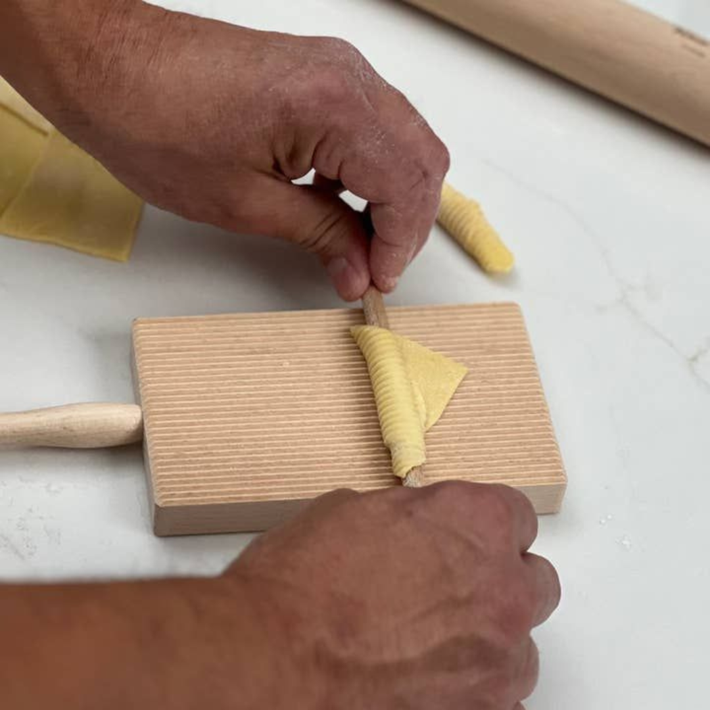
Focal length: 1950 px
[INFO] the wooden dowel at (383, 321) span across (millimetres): 7
